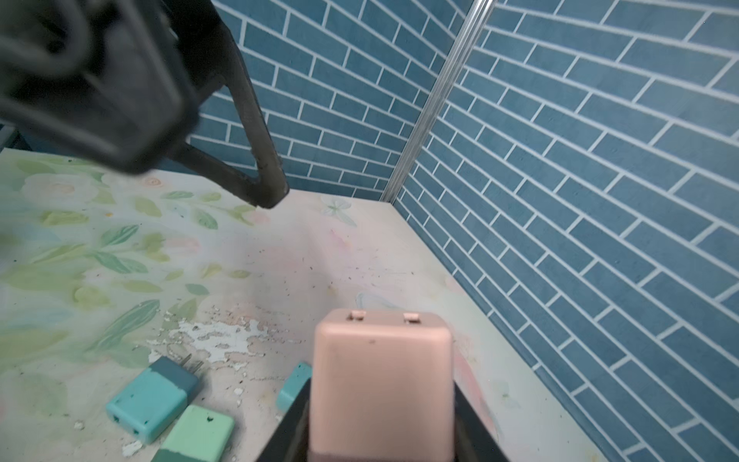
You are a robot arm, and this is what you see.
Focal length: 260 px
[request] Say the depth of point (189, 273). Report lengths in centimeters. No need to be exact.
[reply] ~33 centimeters
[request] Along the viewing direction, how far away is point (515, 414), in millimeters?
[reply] ~401 millimeters
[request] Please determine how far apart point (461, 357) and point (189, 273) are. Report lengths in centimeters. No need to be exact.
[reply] ~42 centimeters
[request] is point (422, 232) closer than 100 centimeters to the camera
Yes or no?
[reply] yes
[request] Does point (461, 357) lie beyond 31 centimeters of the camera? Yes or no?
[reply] yes
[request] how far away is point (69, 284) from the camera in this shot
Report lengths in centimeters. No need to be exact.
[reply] ~26 centimeters
